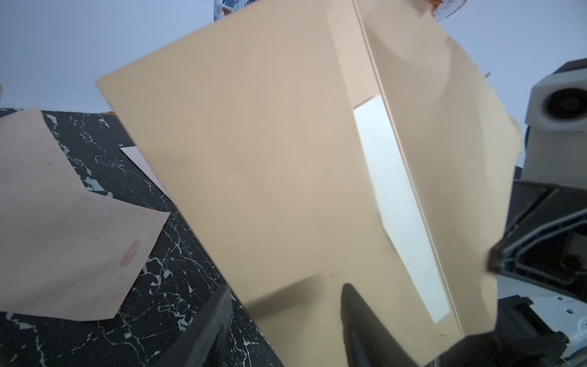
**Question:** How much lateral travel brings the tool tip in line with the peach lined sheet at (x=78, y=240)? Reply in plain English.
**Answer:** It's 0.230 meters to the left.

**Question:** How much lateral travel brings the tool tip in line with the envelope? Reply in plain English.
**Answer:** It's 0.015 meters to the left.

**Question:** Find the depth of the envelope. Reply in plain English.
**Answer:** 0.079 meters or so.

**Question:** how far ahead along the gripper direction is the peach lined sheet
Reply in plain English.
**Answer:** It's 0.111 meters.

**Question:** Per the end effector's camera, does it need to go up or down to point at the envelope? Reply in plain English.
**Answer:** That's a move up.

